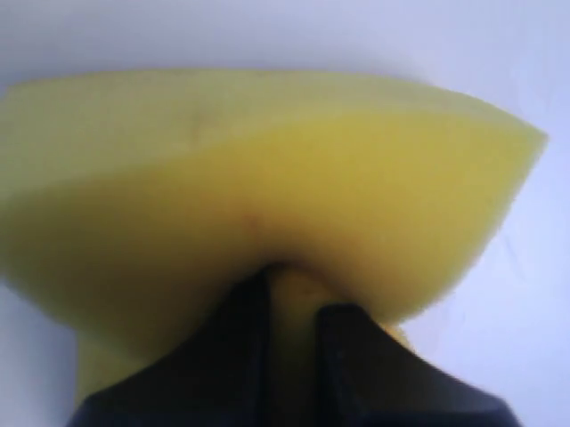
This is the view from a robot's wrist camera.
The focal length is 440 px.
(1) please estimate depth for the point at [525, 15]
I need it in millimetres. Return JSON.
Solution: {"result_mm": 117}
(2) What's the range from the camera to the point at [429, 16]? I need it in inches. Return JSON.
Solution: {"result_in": 4.6}
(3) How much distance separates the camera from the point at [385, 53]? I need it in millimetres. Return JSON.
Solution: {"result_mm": 118}
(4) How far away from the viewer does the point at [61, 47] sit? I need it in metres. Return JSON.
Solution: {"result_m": 0.113}
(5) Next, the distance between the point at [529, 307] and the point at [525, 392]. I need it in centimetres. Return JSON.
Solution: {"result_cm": 3.1}
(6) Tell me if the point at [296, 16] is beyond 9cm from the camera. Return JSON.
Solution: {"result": true}
